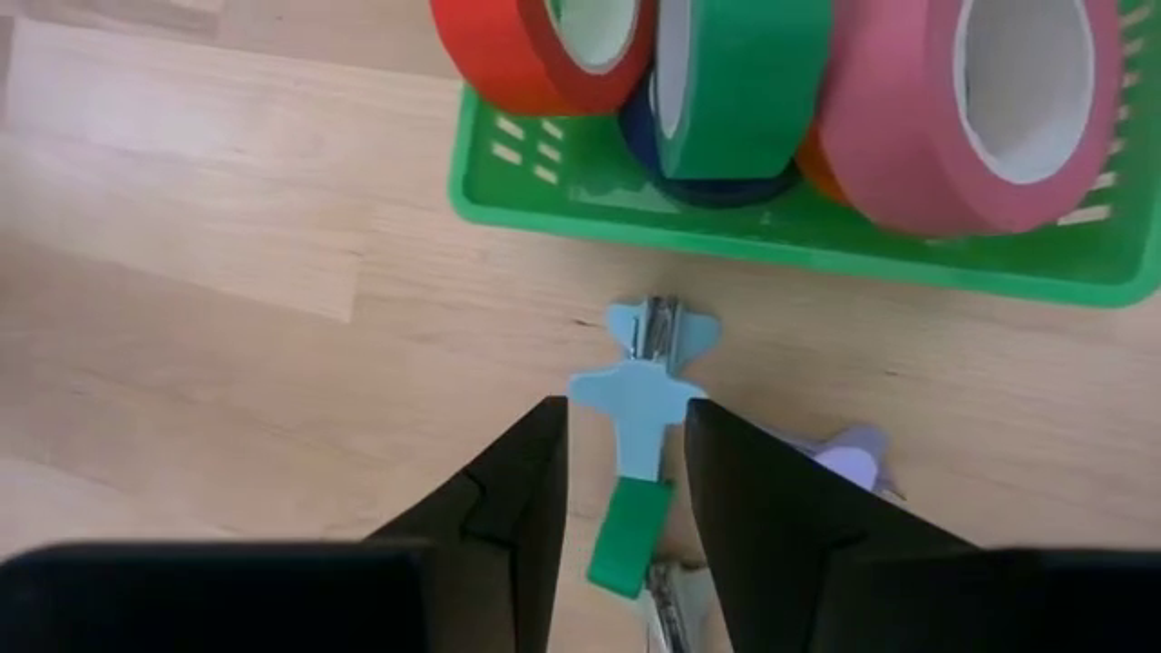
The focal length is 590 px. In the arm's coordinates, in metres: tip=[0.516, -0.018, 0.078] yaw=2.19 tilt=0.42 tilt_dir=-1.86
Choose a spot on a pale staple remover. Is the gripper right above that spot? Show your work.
Pale staple remover: at (646, 378)
Where the gripper would land: (664, 395)
Error right in the image ≈ -0.004 m
Error up in the image ≈ 0.004 m
Image right, in the arm's axes = (cos(yaw), sin(yaw)) = (cos(2.19), sin(2.19)) = (-0.580, 0.814)
Image up, in the arm's axes = (-sin(yaw), cos(yaw)) = (-0.814, -0.580)
Move = error right × image right + error up × image up = -0.004 × (-0.580, 0.814) + 0.004 × (-0.814, -0.580) = (-0.001, -0.006) m
New position = tip + move = (0.516, -0.018) + (-0.001, -0.006) = (0.515, -0.024) m
Distance to move = √((-0.001)² + (-0.006)²) = 0.006 m
Lined up (within 0.02 m)? 0.006 < 0.02, so yes
